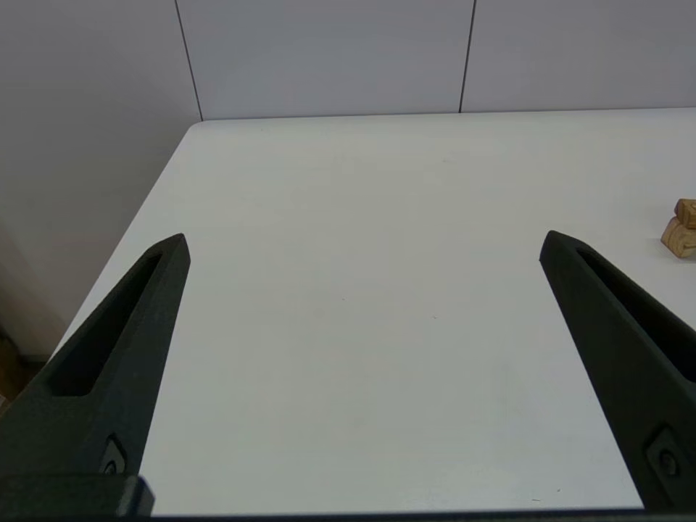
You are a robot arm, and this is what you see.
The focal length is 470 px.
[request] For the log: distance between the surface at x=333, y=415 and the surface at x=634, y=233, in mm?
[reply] 364 millimeters.
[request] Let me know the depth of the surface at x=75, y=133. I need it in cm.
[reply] 74.9 centimeters.
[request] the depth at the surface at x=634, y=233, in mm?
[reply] 479 millimeters.
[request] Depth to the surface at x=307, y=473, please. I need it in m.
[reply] 0.292 meters.
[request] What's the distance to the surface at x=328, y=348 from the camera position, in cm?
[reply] 37.1 centimeters.
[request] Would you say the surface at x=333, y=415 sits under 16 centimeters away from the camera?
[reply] No.
